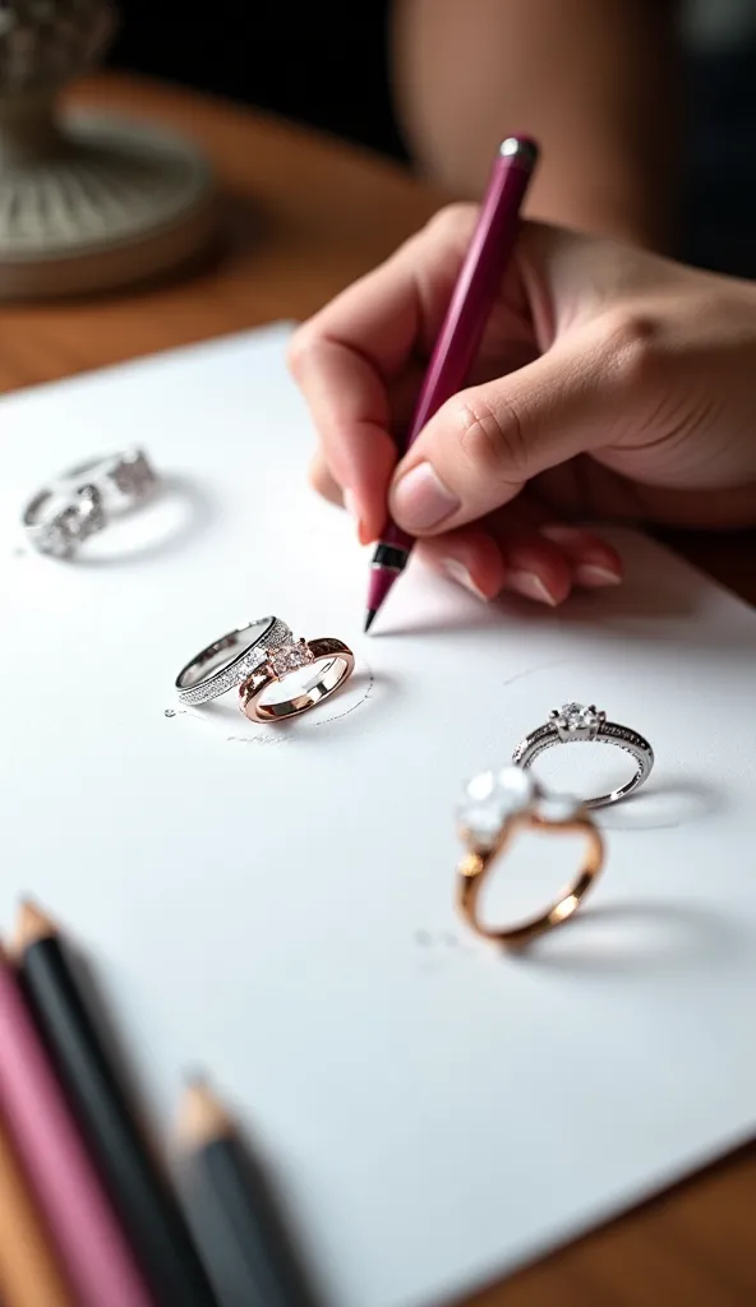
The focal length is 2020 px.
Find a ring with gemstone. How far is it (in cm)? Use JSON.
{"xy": [496, 834], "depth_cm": 31.2}
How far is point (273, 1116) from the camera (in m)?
0.306
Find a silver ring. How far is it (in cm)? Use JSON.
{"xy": [586, 731], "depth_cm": 35.4}
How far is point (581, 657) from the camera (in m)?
0.386
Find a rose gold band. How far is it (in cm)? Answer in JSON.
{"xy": [558, 909], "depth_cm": 33.0}
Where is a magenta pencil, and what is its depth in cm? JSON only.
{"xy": [460, 328], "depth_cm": 41.6}
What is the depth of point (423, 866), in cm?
34.1
